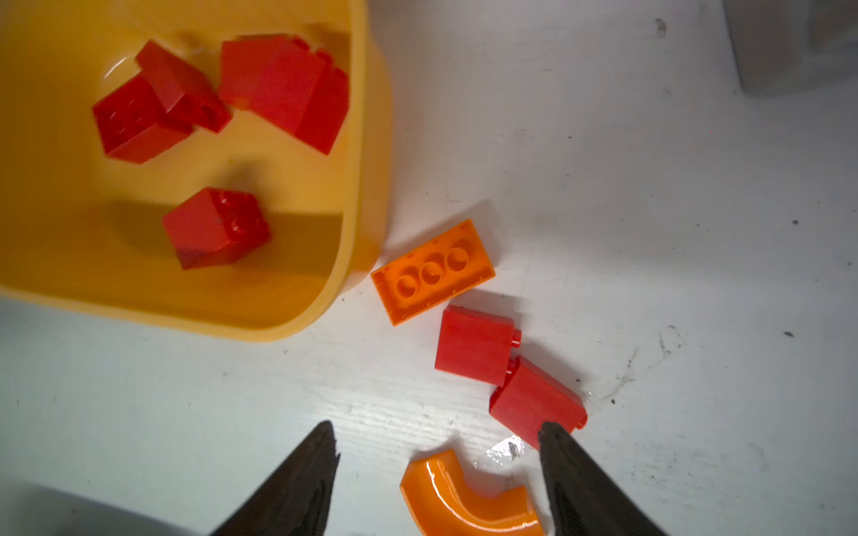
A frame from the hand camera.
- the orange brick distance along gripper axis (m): 0.08
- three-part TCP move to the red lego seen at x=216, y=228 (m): 0.12 to the left, 0.03 up, 0.10 forward
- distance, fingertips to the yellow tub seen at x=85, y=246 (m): 0.27
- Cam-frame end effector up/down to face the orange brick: up
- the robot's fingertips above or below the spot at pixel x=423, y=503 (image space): above
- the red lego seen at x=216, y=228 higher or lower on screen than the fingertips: higher
